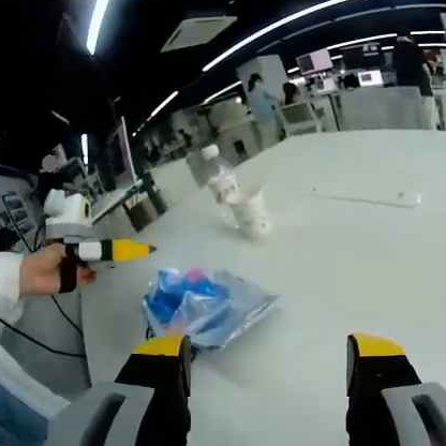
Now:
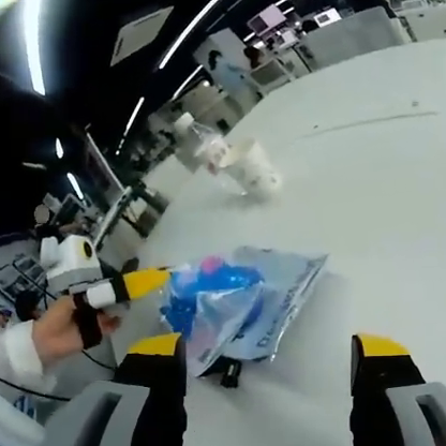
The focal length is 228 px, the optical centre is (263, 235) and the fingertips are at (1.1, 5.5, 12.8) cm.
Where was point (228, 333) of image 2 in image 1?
[196, 326]
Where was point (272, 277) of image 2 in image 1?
[239, 298]
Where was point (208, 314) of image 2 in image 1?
[187, 309]
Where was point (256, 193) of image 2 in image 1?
[247, 232]
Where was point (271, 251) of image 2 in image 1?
[243, 280]
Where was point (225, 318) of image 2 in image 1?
[197, 315]
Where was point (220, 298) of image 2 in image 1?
[199, 300]
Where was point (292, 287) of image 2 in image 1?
[250, 309]
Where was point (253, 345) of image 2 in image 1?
[211, 340]
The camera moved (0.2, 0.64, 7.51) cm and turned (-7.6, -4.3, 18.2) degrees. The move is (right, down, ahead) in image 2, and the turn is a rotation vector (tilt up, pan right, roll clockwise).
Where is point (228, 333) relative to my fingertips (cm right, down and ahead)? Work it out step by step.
In image 1: (196, 326)
Lens distortion: too large to triangulate
Depth ≈ 16.7 cm
Right of the camera ≈ -2.7 cm
Down from the camera ≈ 7.8 cm
From the fingertips = (right, down, depth) - fingertips = (-2.7, 7.8, 16.7) - (1.1, 5.5, 12.8) = (-3.8, 2.3, 3.9) cm
Between the fingers? no
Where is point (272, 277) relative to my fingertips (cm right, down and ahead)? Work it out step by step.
In image 1: (239, 298)
Lens distortion: small
With the camera's turn undone = (239, 298) rotated by (7.6, 4.3, -18.2) degrees = (272, 268)
Parallax in y = 268 - 277 = -9 px, too small to triangulate
Depth ≈ 21.1 cm
Right of the camera = (x - centre x) × depth / focal length = (272 - 263) × 21.1 / 228 = 0.8 cm
Down from the camera = (y - centre y) × depth / focal length = (277 - 235) × 21.1 / 228 = 3.9 cm
From the fingertips = (right, down, depth) - fingertips = (0.8, 3.9, 21.1) - (1.1, 5.5, 12.8) = (-0.3, -1.6, 8.3) cm
Between the fingers? no
